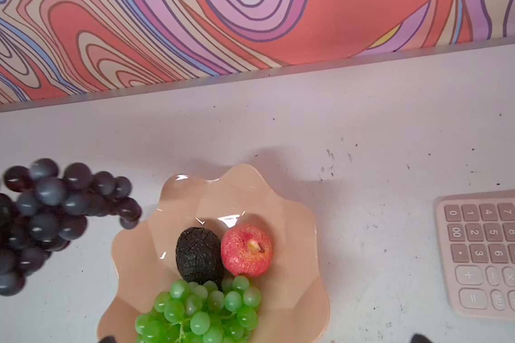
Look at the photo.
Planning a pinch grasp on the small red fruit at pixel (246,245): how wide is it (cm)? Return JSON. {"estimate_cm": 5.9}
